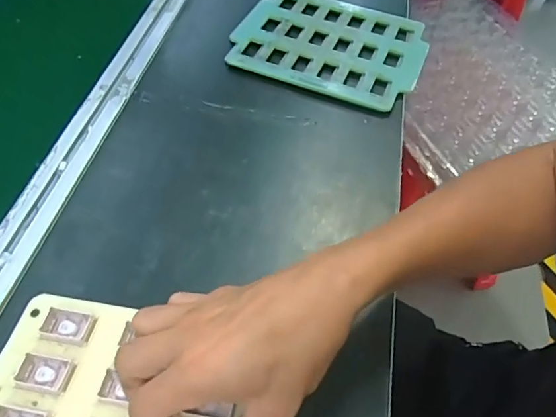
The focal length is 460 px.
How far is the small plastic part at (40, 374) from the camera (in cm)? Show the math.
Endpoints: (19, 368), (69, 379)
Physical size ~ 3.4 cm
Size in pixels = sqrt((69 - 19)**2 + (379 - 368)**2) = 51 px
Distance = focal length * physical size / size in pixels = 460 * 3.4 / 51 = 30.7 cm
